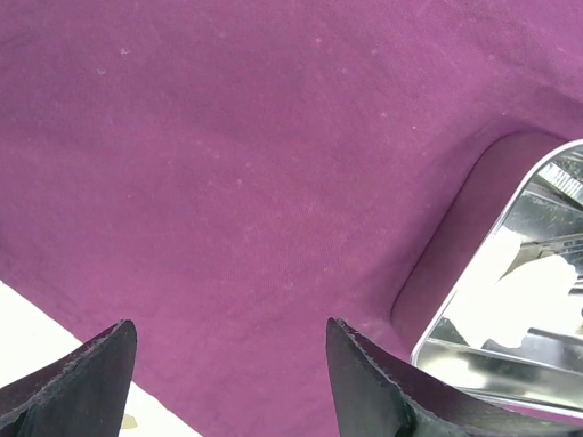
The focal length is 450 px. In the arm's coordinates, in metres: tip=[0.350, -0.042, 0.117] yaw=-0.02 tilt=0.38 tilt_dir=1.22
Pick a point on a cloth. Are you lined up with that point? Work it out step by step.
Cloth: pixel (221, 162)
Where the gripper would land: (214, 209)
Error right in the picture: about 0.004 m
Error up in the picture: about 0.026 m
Picture right, in the arm's axes = (cos(yaw), sin(yaw)) = (cos(-0.02), sin(-0.02)) = (1.000, -0.020)
Picture up, in the arm's axes = (-sin(yaw), cos(yaw)) = (0.020, 1.000)
Move = error right * picture right + error up * picture up = 0.004 * (1.000, -0.020) + 0.026 * (0.020, 1.000) = (0.005, 0.026) m
Target = tip + move = (0.350, -0.042) + (0.005, 0.026) = (0.355, -0.016) m
Length of the move = sqrt(0.005^2 + 0.026^2) = 0.026 m
Lined up (within 0.02 m)? 0.026 >= 0.02, so no
